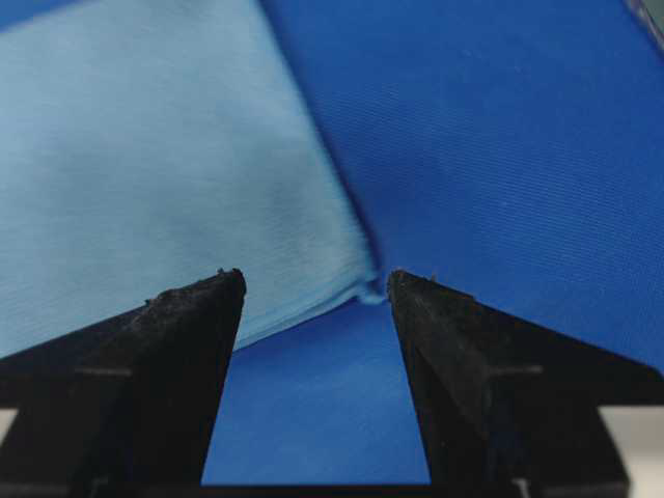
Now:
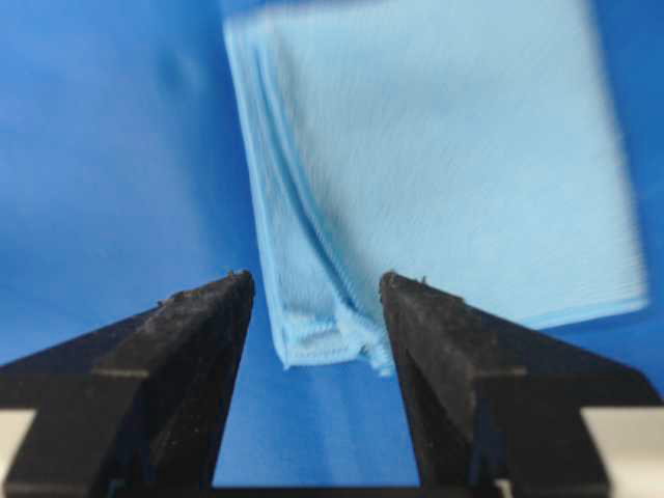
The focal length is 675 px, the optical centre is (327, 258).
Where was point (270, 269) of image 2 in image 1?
out of view
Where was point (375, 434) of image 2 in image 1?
out of view
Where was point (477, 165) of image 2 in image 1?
out of view
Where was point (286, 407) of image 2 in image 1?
out of view
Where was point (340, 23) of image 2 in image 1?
out of view
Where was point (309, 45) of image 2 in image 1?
out of view
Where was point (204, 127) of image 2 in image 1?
out of view
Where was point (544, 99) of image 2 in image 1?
out of view
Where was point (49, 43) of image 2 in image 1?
out of view
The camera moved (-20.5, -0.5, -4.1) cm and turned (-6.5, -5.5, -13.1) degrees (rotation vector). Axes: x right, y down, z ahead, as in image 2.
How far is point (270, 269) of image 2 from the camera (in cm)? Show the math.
In image 1: out of view, so can't triangulate
Estimated depth: about 27.4 cm
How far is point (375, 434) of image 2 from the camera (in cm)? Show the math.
In image 1: out of view, so can't triangulate
Estimated depth: about 27.7 cm
